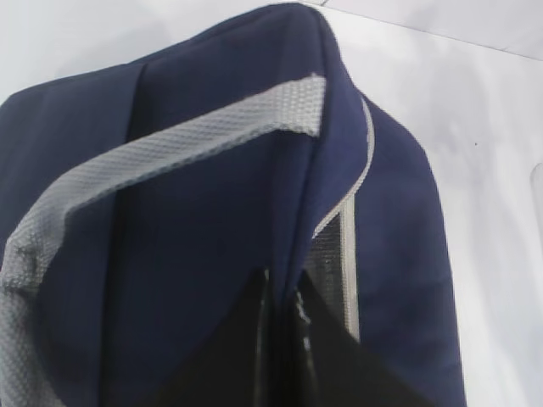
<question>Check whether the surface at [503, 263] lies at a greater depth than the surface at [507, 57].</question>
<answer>no</answer>
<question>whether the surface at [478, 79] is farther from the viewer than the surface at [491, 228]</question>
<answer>yes</answer>
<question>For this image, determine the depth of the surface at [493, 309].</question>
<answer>about 504 mm</answer>
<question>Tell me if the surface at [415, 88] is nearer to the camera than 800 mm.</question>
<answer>yes</answer>
